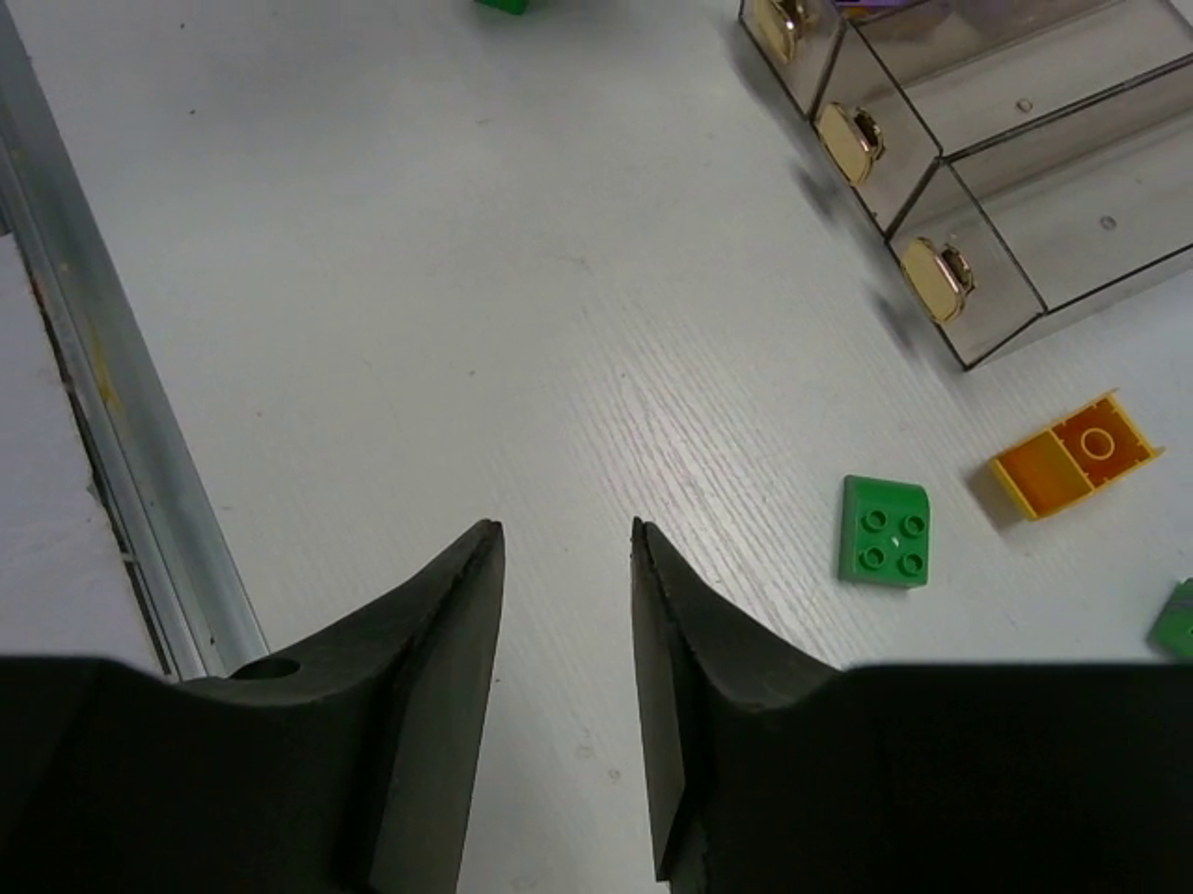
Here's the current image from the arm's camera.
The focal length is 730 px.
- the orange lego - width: 0.031 m
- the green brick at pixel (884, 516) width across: 0.035 m
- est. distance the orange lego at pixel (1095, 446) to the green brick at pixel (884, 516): 0.091 m
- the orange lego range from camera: 0.299 m
